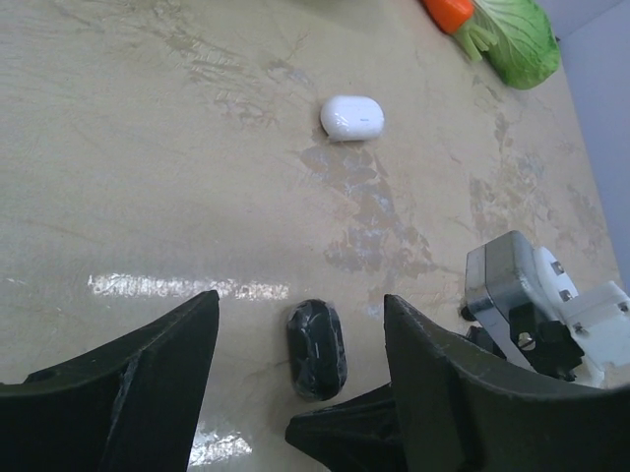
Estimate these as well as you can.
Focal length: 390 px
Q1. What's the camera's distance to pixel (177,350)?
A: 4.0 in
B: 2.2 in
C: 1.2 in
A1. A

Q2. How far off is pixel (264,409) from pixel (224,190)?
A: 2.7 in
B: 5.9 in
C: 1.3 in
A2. B

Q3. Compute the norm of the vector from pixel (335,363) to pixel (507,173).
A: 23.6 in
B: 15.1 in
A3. B

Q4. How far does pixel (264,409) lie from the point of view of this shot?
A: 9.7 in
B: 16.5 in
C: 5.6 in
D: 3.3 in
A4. A

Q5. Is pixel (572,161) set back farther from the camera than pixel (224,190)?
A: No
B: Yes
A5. B

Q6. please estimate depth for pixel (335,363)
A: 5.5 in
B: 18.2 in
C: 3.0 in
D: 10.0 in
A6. D

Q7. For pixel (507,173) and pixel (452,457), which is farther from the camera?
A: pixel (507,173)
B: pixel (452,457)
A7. A

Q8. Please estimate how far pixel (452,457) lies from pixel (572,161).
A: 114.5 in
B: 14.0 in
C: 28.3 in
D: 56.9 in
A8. C

